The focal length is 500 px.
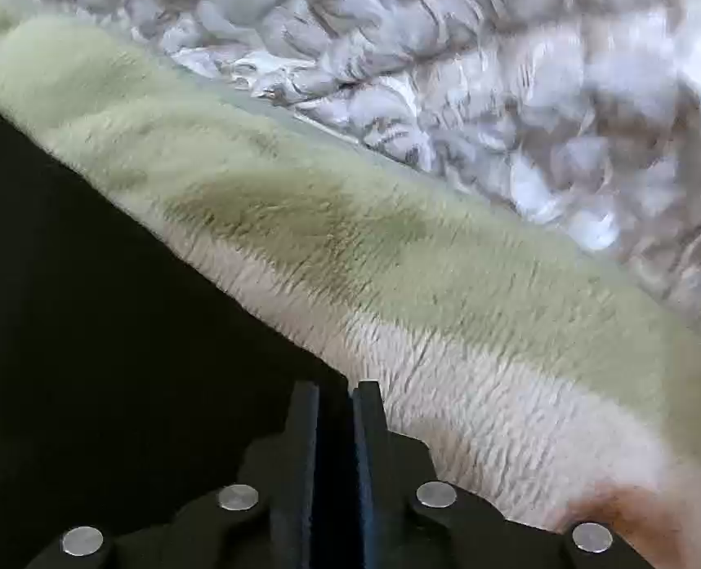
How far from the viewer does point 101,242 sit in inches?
5.47

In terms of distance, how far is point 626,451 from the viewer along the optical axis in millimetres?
123

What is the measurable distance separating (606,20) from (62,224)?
19.1 centimetres

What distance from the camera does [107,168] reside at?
0.525 ft

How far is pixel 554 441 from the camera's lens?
4.78 inches

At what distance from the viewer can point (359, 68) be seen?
0.20 metres

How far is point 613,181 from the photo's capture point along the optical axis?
0.18 m

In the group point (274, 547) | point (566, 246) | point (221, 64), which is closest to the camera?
point (274, 547)

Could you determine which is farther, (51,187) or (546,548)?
(51,187)

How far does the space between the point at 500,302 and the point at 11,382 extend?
14.3 centimetres

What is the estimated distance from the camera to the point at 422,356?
0.14 m

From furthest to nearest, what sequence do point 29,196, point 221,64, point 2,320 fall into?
point 221,64 > point 29,196 > point 2,320

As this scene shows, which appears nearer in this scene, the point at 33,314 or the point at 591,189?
the point at 33,314

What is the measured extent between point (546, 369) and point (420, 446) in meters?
0.06

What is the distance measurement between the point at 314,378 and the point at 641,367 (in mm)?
103

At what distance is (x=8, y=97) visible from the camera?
15.8 cm

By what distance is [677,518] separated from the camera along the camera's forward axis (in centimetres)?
11.9

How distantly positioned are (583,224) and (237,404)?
156mm

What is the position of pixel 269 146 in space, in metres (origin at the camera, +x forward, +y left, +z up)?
(0.176, 0.029, 0.050)

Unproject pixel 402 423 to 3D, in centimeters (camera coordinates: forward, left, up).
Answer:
(12.9, -1.4, -3.7)

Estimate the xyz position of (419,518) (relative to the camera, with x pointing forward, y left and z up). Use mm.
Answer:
(74, -11, -38)

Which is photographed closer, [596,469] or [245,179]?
[596,469]

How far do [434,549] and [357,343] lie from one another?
0.08 metres
